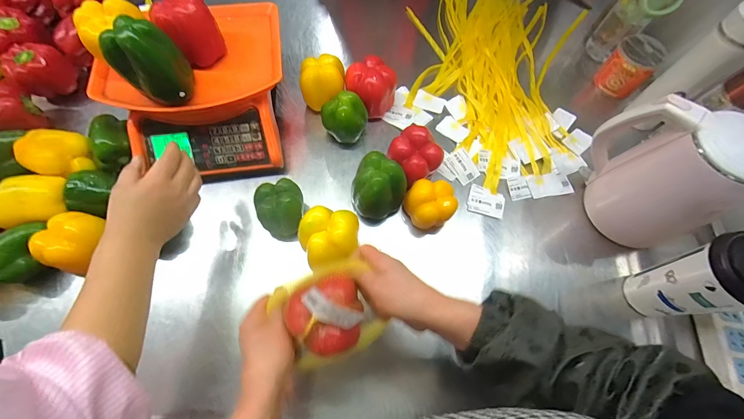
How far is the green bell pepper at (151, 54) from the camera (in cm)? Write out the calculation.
Edges: (112, 23), (191, 99)
Real size ≈ 15.0 cm
Apparent size = √((191 − 112)² + (99 − 23)²) = 110 px
Focal length ≈ 320 px
Distance = focal length × real size / apparent size = 320 × 15.0 / 110 = 43.6 cm
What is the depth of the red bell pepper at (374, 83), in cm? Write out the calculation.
Edges: (354, 62), (389, 109)
Real size ≈ 11.1 cm
Apparent size = √((389 − 354)² + (109 − 62)²) = 59 px
Distance = focal length × real size / apparent size = 320 × 11.1 / 59 = 60.2 cm
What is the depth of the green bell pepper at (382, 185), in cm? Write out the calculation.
Edges: (378, 151), (378, 221)
Real size ≈ 11.4 cm
Apparent size = 221 − 151 = 70 px
Distance = focal length × real size / apparent size = 320 × 11.4 / 70 = 52.1 cm
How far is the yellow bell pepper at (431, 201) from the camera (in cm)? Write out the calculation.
Edges: (403, 204), (458, 204)
Real size ≈ 8.9 cm
Apparent size = 458 − 403 = 55 px
Distance = focal length × real size / apparent size = 320 × 8.9 / 55 = 51.8 cm
